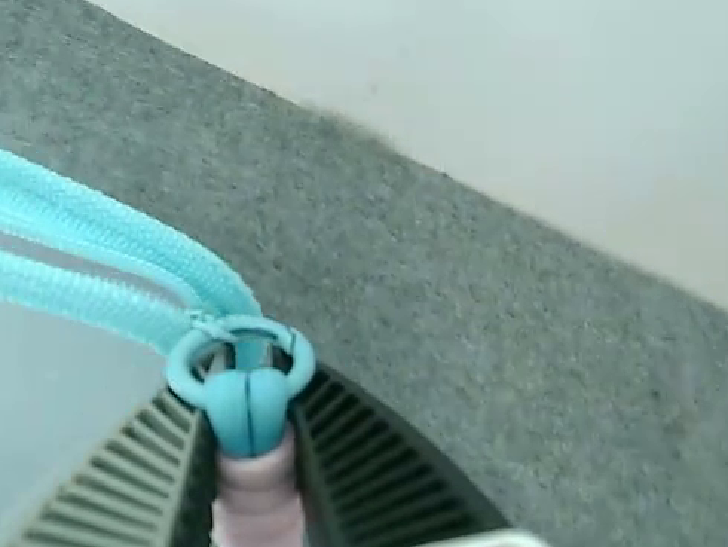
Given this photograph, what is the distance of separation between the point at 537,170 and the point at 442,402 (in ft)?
0.53

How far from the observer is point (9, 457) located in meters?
0.27

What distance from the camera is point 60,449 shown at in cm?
28.2

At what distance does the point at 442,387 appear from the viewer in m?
0.35

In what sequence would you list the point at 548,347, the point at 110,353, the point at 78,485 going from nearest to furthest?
the point at 78,485
the point at 110,353
the point at 548,347

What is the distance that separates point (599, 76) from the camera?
1.177ft

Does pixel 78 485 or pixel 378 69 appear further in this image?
pixel 378 69

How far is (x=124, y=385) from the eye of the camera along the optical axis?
11.75 inches

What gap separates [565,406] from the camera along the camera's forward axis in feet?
1.24

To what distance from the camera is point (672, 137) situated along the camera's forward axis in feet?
1.25

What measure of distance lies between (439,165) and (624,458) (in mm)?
195

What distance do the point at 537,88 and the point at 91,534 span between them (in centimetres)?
34.8

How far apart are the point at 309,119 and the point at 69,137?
0.13 metres

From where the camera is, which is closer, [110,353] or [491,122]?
[110,353]

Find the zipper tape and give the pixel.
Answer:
(26, 234)

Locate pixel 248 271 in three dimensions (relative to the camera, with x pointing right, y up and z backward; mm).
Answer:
(-58, 1, -336)

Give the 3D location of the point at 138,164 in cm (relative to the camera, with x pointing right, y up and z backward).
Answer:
(-11.3, 5.5, -33.2)

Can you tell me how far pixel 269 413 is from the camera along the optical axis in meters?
0.11
